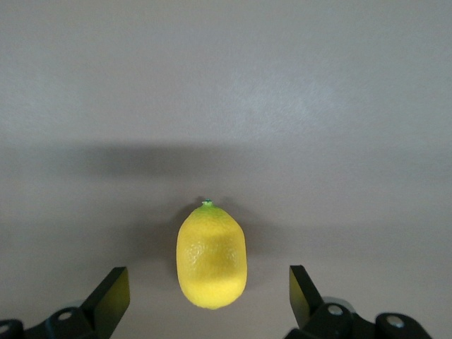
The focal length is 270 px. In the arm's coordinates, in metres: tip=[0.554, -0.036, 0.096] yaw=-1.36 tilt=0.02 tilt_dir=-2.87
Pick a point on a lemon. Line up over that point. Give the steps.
Lemon: pixel (210, 252)
Spot straight below the gripper: (212, 241)
Gap right in the picture ≈ -0.002 m
Gap up in the picture ≈ -0.008 m
Picture right, in the arm's axes = (cos(yaw), sin(yaw)) = (cos(-1.36), sin(-1.36)) = (0.209, -0.978)
Picture up, in the arm's axes = (-sin(yaw), cos(yaw)) = (0.978, 0.209)
Move = gap right × picture right + gap up × picture up = -0.002 × (0.209, -0.978) + (-0.008) × (0.978, 0.209) = (-0.008, 0.000) m
Target = tip + move = (0.554, -0.036) + (-0.008, 0.000) = (0.546, -0.036) m
Distance to move = √((-0.008)² + 0.000²) = 0.008 m
Lined up to begin with (within 0.02 m)? 0.008 < 0.02, so yes
